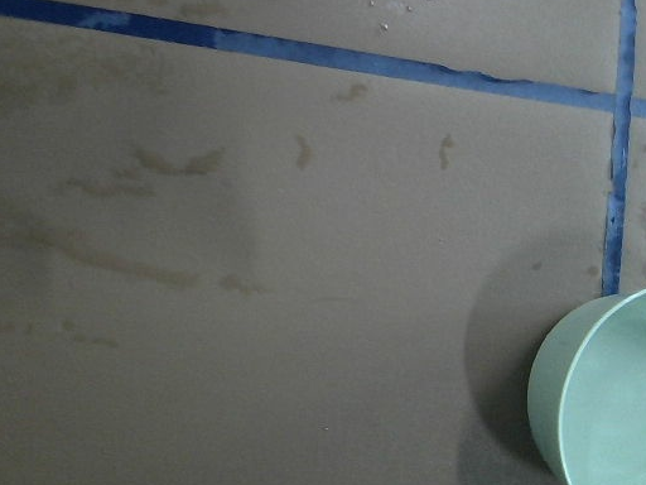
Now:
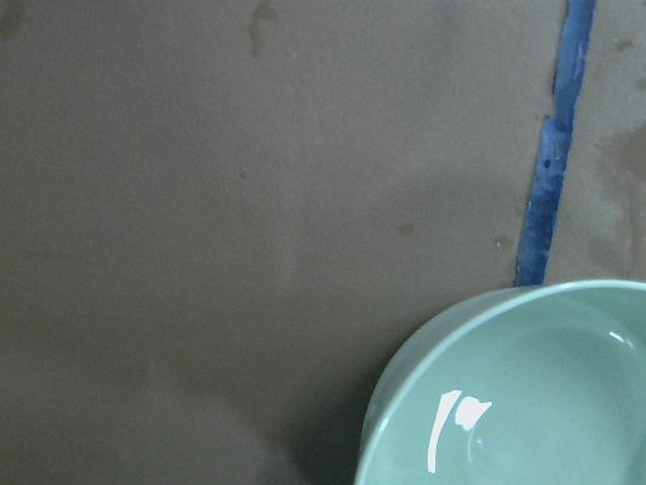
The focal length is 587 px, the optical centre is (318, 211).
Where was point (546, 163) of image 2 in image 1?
[612, 220]
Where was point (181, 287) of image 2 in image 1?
[410, 312]
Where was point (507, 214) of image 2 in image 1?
[593, 253]
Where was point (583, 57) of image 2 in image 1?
[626, 156]
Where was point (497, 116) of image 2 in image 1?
[582, 194]
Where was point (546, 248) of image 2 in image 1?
[618, 271]
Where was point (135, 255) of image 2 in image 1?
[382, 294]
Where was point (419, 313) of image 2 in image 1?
[549, 318]
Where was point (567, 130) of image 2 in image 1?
[622, 199]
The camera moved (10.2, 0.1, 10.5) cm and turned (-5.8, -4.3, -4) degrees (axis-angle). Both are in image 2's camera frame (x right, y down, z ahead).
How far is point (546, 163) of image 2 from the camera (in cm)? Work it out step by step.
In image 1: (612, 220)
Lens distortion: small
Corrected for the turn = (612, 220) rotated by (5.8, 4.3, 4) degrees = (671, 183)
Parallax in x = 671 - 546 = 125 px
Pixels from centre = 671 - 318 = 353 px
Depth = (focal length * move right - pixels from centre * move ahead) / parallax = (587 * 10.2 - 353 * 10.5) / 125 = (5987.4 - 3706.5) / 125 = 2280.9 / 125 = 18.2 cm
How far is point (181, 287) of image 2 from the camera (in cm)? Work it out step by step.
In image 1: (410, 312)
Lens distortion: small
Corrected for the turn = (410, 312) rotated by (5.8, 4.3, 4) degrees = (449, 260)
Parallax in x = 449 - 181 = 268 px
Pixels from centre = 449 - 318 = 131 px
Depth = (focal length * move right - pixels from centre * move ahead) / parallax = (587 * 10.2 - 131 * 10.5) / 268 = (5987.4 - 1375.5) / 268 = 4611.9 / 268 = 17.2 cm
